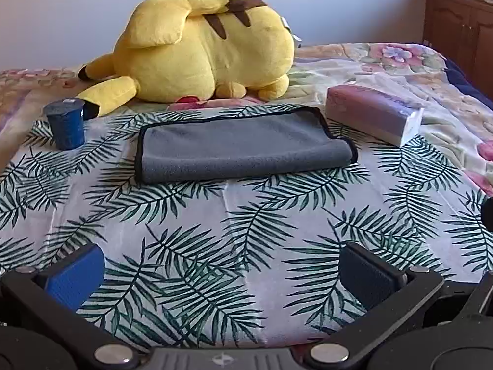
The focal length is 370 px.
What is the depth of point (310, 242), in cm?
36.2
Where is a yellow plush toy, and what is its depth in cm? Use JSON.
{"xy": [206, 53], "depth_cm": 73.0}
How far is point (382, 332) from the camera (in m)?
0.065
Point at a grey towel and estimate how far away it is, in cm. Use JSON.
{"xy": [241, 146], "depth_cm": 52.5}
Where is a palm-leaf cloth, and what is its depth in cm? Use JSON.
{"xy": [201, 245], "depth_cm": 36.3}
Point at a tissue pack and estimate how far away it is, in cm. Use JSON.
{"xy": [376, 115], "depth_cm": 55.3}
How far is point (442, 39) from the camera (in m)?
1.614
